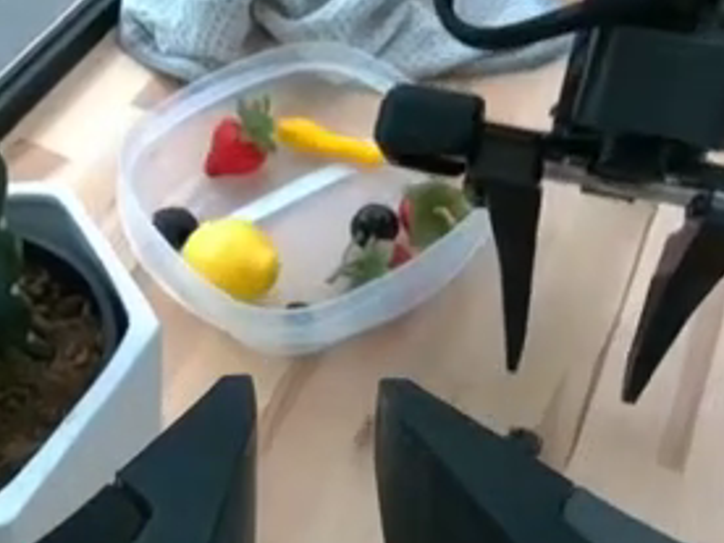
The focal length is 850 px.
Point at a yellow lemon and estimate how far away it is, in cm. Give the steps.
Pixel: (226, 253)
Opposite edges: (199, 228), (274, 285)
Size in pixels = sqrt((274 - 199)^2 + (285 - 228)^2) = 94 px
Actual size: about 4.8 cm
Distance from the camera = focal length * actual size / size in pixels = 850 * 4.8 / 94 = 43.4 cm
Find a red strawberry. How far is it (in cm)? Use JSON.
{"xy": [240, 142], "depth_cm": 50.1}
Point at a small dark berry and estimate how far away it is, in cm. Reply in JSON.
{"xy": [174, 221], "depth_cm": 45.7}
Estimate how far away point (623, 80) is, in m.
0.28
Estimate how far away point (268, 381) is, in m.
0.43
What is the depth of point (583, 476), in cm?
39.5
